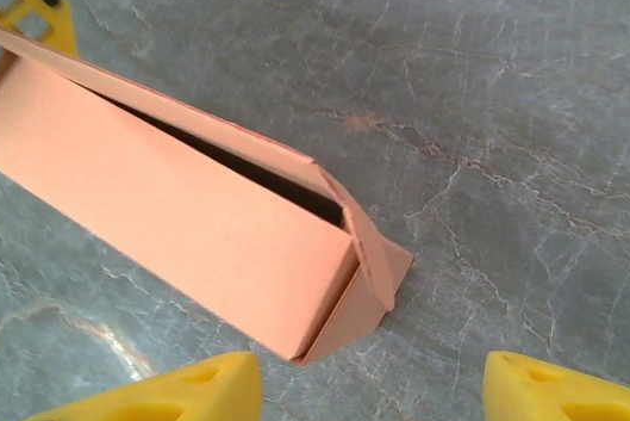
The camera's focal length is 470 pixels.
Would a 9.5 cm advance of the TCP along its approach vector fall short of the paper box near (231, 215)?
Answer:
No
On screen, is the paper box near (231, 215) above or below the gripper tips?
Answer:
Above
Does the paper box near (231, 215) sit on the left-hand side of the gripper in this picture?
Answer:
Yes
